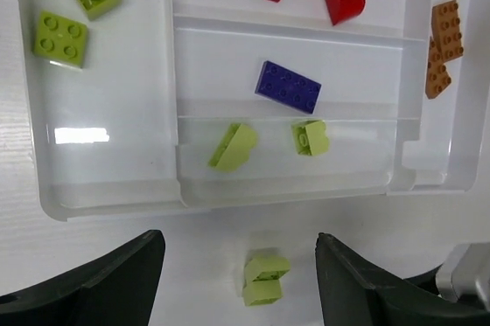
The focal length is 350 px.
<question>teleop check: sideways distance from claw to the tray seen at x=400, y=141? I need it in millimeters.</question>
<answer>right by 180 mm</answer>
<question>Quick check: fingertips to the yellow-green lego seen at x=61, y=38, along the approach axis, how far? I need it in millimeters.</question>
<answer>177 mm</answer>
<question>Robot, how far forward along the gripper's pointing direction is the tray seen at x=400, y=141 from your fingertips? I need it in millimeters.</question>
<answer>226 mm</answer>
<question>Along the direction of approach, how far does the purple brick seen at x=283, y=86 lie ahead of the tips? I need it in millimeters.</question>
<answer>216 mm</answer>
<question>Whether the yellow-green lego seen at x=61, y=38 is to the gripper's right.</question>
<answer>no</answer>
<question>Looking at the image, is the purple brick seen at x=283, y=86 situated on the gripper's left or right?</question>
<answer>right</answer>
